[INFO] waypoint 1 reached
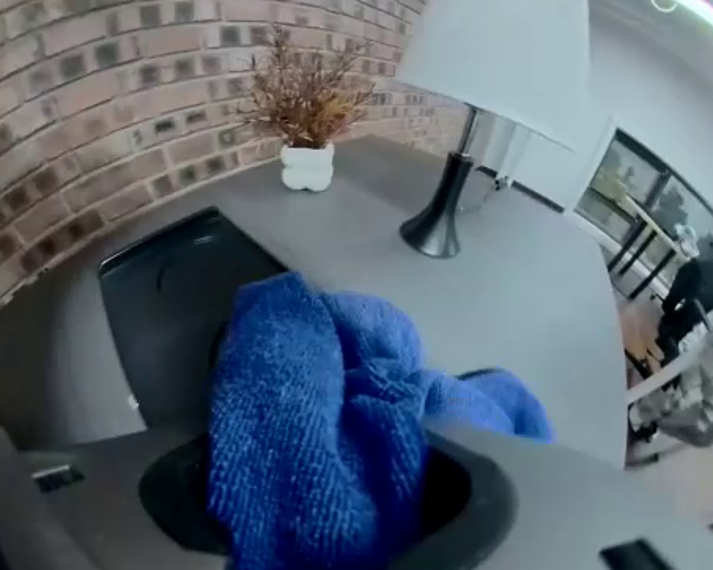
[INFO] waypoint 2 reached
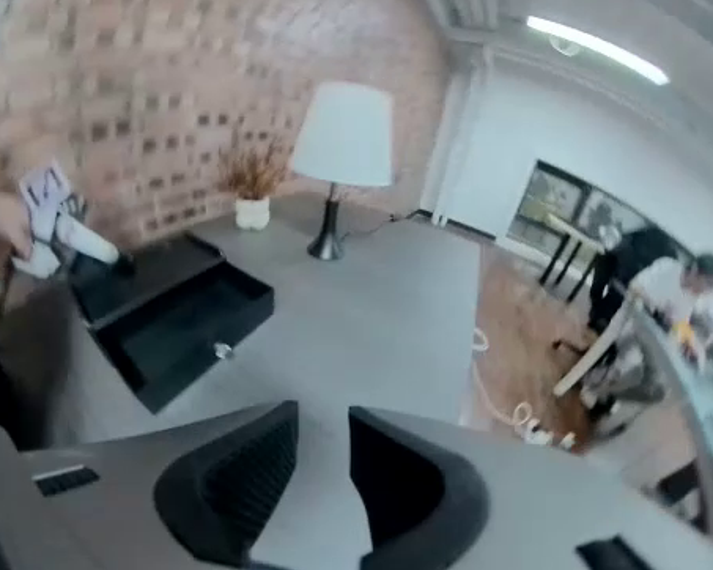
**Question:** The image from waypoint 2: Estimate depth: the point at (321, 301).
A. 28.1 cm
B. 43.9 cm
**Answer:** B. 43.9 cm

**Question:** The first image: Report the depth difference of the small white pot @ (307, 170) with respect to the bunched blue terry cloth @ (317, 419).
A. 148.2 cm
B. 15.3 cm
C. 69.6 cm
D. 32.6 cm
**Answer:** D. 32.6 cm

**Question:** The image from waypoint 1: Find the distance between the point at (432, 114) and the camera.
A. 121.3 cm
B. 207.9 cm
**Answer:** A. 121.3 cm

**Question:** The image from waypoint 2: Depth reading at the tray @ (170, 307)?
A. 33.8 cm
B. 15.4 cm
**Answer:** A. 33.8 cm

